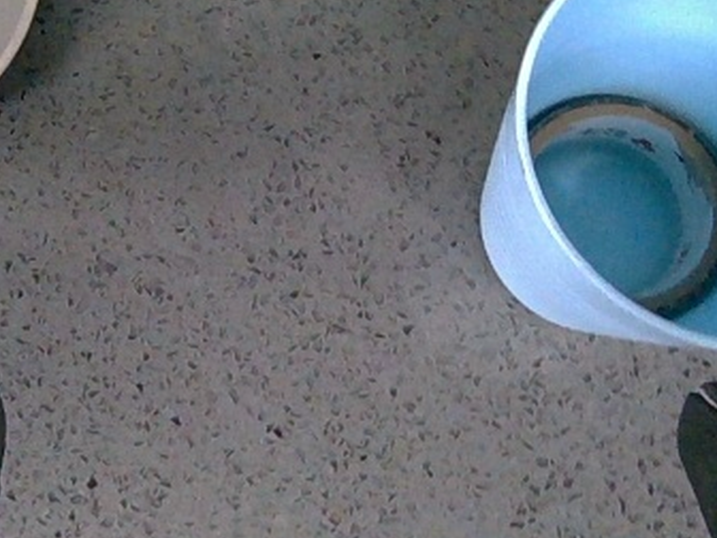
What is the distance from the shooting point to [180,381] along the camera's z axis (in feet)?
0.712

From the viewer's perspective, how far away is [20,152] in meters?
0.225

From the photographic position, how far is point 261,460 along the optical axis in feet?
0.705

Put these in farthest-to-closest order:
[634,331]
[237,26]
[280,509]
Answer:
[237,26] → [280,509] → [634,331]

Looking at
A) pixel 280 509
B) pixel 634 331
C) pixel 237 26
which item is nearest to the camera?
pixel 634 331

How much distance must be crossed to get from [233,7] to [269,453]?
12.4 centimetres

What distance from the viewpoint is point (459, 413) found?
22.1 cm

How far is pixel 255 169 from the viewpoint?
229mm

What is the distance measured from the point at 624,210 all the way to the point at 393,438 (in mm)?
85

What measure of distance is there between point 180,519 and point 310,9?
14.2 cm

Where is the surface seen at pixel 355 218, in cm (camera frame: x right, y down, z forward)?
(-0.1, -1.4, 22.8)

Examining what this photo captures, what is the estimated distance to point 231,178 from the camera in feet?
0.748

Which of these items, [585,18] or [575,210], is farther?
[575,210]

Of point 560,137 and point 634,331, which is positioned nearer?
point 634,331

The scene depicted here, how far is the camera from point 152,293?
22.1 centimetres

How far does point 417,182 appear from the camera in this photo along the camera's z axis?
0.232 metres

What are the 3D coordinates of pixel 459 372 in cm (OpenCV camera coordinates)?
(2.5, 2.6, 22.3)

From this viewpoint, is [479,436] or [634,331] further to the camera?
[479,436]

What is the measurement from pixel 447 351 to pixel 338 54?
0.284ft

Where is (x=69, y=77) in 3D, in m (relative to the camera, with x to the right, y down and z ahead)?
(-0.081, -0.054, 0.230)

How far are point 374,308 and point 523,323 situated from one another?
1.52 inches

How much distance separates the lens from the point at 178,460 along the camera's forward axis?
0.700 feet

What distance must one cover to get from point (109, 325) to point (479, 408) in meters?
0.097
